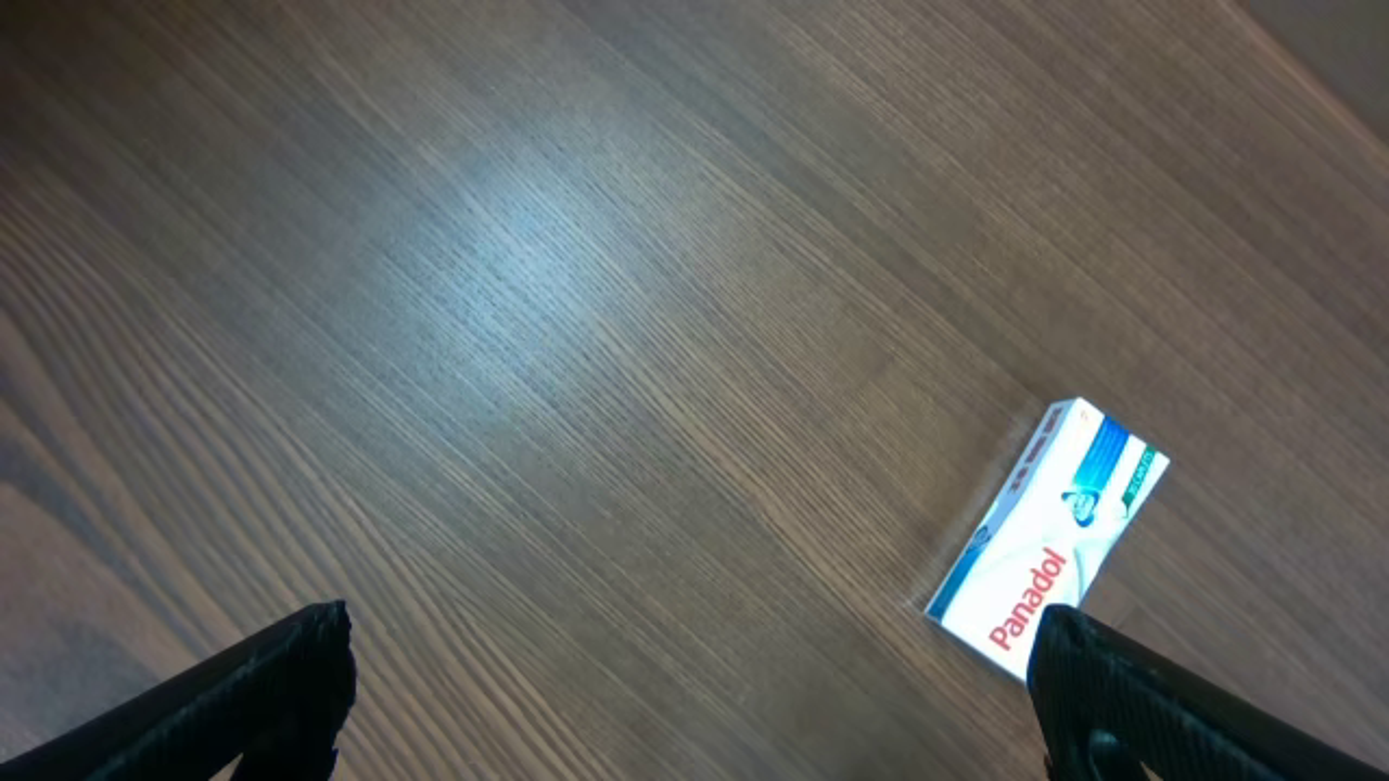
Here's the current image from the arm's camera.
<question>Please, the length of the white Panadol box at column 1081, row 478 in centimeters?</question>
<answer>11.9 cm end to end.</answer>
